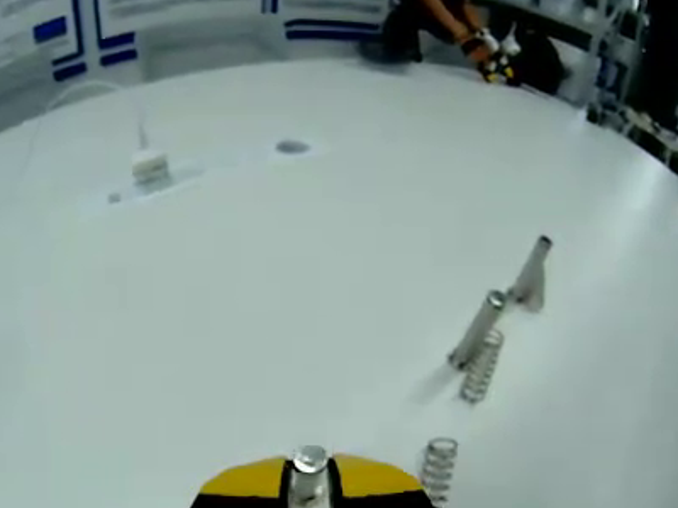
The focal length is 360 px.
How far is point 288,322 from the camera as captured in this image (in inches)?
8.58

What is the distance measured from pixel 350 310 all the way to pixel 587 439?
18.6 centimetres

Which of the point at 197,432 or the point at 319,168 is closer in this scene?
the point at 197,432

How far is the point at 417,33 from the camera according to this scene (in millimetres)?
1201

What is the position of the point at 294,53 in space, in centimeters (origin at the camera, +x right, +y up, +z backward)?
(-25.2, 129.8, -204.8)

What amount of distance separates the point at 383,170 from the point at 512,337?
23.7 cm

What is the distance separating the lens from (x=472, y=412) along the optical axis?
7.18 inches

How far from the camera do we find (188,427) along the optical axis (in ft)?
0.510

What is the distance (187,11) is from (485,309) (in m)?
2.068

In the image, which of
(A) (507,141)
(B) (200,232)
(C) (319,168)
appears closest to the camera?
(B) (200,232)

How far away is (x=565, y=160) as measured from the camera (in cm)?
58.1

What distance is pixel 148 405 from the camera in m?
0.160

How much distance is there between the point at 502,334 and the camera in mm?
228

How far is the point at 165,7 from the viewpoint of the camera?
55.07 inches

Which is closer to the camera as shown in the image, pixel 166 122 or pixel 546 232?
pixel 546 232

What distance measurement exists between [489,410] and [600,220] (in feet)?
1.261

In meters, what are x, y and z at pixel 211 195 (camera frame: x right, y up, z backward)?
(-0.119, 0.057, -0.322)

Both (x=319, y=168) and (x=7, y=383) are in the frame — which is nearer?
(x=7, y=383)

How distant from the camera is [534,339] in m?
0.230

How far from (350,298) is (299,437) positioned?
10.2 cm

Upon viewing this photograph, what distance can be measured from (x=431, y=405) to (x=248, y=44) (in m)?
0.986

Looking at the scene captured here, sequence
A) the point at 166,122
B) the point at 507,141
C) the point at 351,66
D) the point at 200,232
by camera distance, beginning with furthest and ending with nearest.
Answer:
the point at 351,66 > the point at 507,141 > the point at 166,122 > the point at 200,232

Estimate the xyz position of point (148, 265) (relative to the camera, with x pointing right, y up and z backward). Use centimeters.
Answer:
(-14.2, -0.6, -24.2)
